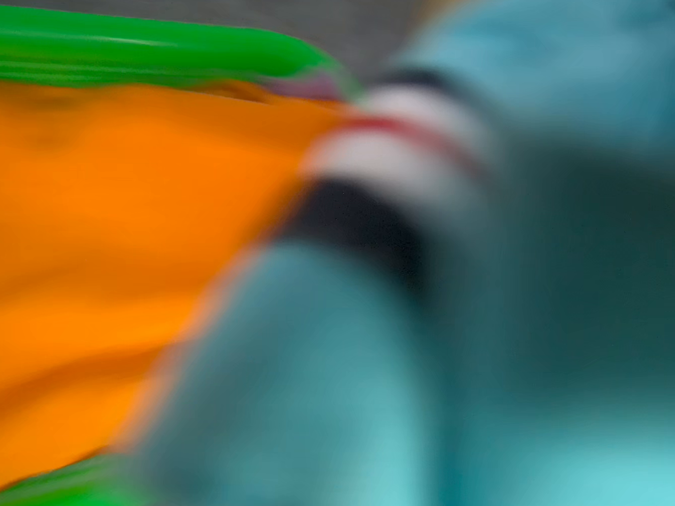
1. Find the distance between the spot at (46, 247) and the camera. Report lengths in millimetres.
about 209 millimetres
2. What depth would a depth sensor at the camera report for the spot at (141, 179) in millimetres?
about 222 millimetres
3. Is the spot at (5, 474) farther from the camera than the spot at (307, 0), or is it the other way around?
the spot at (307, 0)
4. Measure the straight-line distance from the spot at (141, 179) to the spot at (115, 204). Report lengths in millimetres.
about 20 millimetres
5. What depth would a depth sensor at the camera report for the spot at (199, 161) in millimetres?
about 226 millimetres
